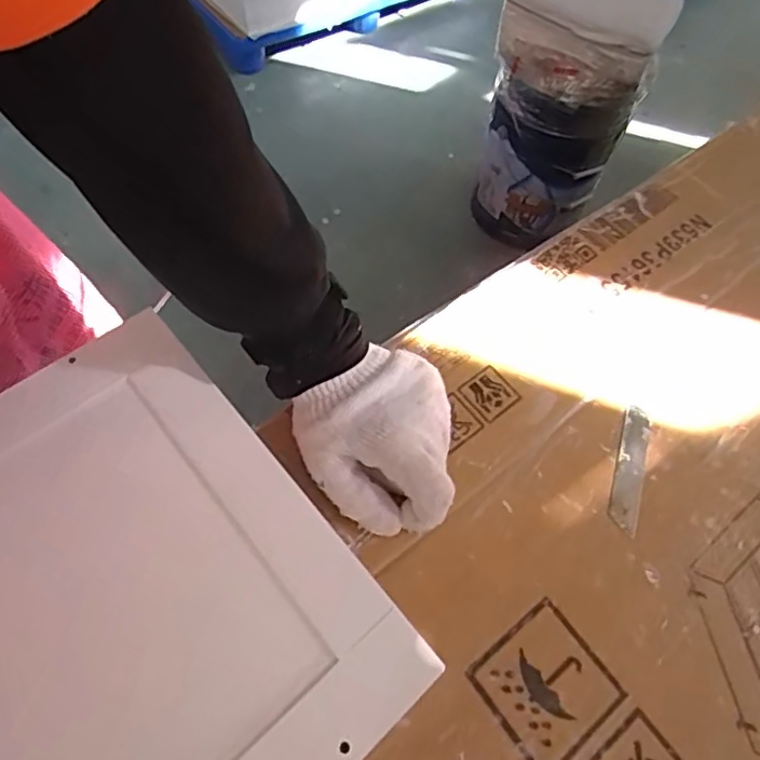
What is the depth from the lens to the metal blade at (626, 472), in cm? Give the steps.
Opposite edges: (640, 409), (620, 528)
Real span across the line of sight ≈ 7.9 cm
Span in pixels = √((640 - 620)² + (528 - 409)²) = 121 px
Focal length ≈ 630 px
Distance = focal length × real span / span in pixels = 630 × 7.9 / 121 = 41.1 cm
